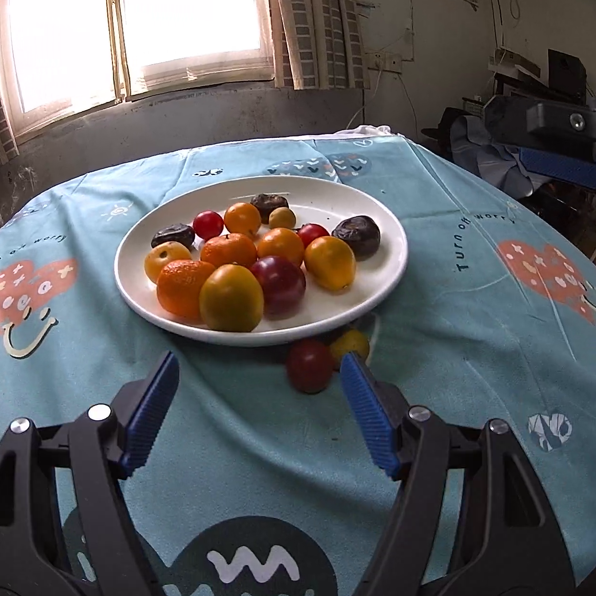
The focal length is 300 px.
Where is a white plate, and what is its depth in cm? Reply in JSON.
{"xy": [315, 200], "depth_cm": 33.2}
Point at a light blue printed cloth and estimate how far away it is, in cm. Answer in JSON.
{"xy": [499, 321], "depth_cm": 17.4}
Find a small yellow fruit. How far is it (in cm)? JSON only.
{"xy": [281, 217], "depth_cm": 27.9}
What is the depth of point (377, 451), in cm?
7.3
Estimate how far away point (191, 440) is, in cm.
14.5
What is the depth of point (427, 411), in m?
0.072
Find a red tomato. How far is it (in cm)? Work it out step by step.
Location: (209, 224)
Endpoints: (194, 230), (222, 219)
Apparent span = √((222 - 194)² + (230 - 219)²) = 30 px
Real span ≈ 3.0 cm
Depth = focal length · real span / apparent span = 300 · 3.0 / 30 = 30.0 cm
